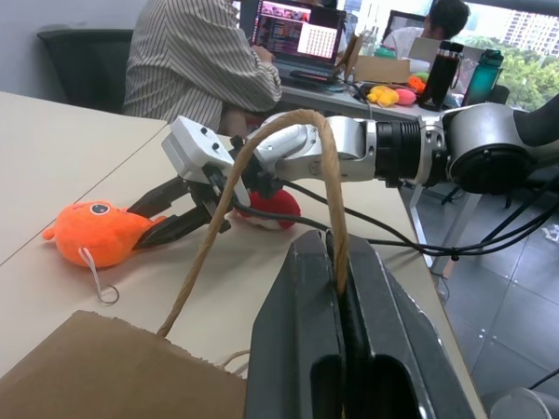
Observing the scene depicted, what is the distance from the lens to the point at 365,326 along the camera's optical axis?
6.0 cm

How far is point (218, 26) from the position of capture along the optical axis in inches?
36.36

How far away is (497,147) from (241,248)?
26.3 cm

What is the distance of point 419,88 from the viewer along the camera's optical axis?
3.874ft

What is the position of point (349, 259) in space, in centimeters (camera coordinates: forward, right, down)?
(7.4, 1.4, 1.0)

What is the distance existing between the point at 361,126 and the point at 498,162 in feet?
0.416

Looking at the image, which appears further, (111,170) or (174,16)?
(174,16)

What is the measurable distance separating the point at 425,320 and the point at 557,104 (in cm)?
33.0

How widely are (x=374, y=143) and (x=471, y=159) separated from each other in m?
0.087

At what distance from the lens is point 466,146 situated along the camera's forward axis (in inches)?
12.91

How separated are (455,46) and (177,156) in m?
1.053

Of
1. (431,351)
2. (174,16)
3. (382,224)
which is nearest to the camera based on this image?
(431,351)

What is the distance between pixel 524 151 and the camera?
1.027 feet

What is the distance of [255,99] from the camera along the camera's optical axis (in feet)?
3.373

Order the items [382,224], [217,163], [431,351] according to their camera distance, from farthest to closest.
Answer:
[382,224]
[217,163]
[431,351]

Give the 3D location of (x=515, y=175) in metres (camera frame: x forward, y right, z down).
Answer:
(0.325, 0.211, -0.030)

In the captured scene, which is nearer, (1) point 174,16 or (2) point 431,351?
(2) point 431,351

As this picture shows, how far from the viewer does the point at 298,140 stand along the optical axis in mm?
358

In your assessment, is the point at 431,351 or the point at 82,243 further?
the point at 82,243

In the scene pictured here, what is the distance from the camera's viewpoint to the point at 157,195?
0.361 m

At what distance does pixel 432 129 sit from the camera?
0.349 metres

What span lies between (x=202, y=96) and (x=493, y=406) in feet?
3.070

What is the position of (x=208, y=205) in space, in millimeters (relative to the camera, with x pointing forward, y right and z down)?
(348, -67, -4)
